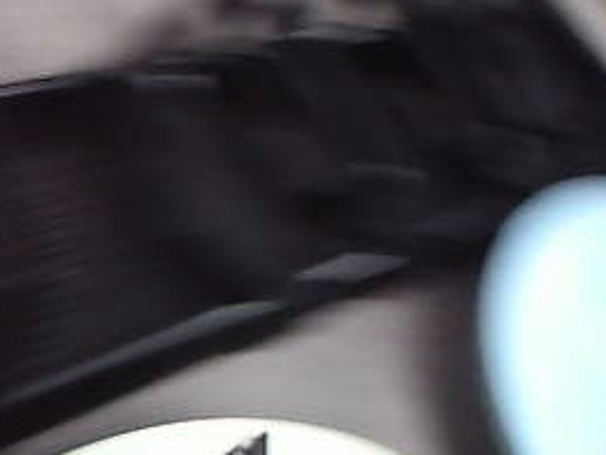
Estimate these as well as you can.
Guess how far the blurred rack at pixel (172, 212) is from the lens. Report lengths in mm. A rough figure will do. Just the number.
363

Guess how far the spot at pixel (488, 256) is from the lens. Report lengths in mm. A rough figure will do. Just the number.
417

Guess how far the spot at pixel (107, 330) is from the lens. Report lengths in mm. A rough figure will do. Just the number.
329

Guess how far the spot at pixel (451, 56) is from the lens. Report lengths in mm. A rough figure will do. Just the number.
448

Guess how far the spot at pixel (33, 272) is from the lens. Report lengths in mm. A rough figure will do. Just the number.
342

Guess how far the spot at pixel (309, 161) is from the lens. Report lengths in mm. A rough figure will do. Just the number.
383

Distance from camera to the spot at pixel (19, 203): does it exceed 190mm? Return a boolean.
true

